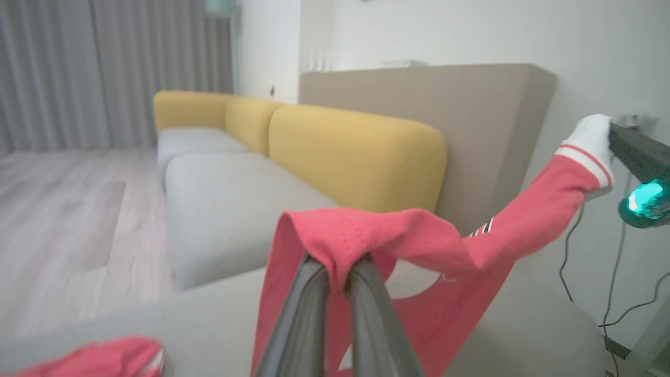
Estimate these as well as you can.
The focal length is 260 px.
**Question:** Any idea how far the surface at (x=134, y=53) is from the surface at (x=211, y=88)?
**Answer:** Straight line: 0.86 m.

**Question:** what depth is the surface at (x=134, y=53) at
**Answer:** 2.74 m from the camera.

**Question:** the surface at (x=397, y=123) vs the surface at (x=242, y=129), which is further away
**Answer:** I think the surface at (x=242, y=129).

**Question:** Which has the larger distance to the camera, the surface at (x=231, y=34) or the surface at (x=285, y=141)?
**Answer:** The surface at (x=231, y=34), by depth.

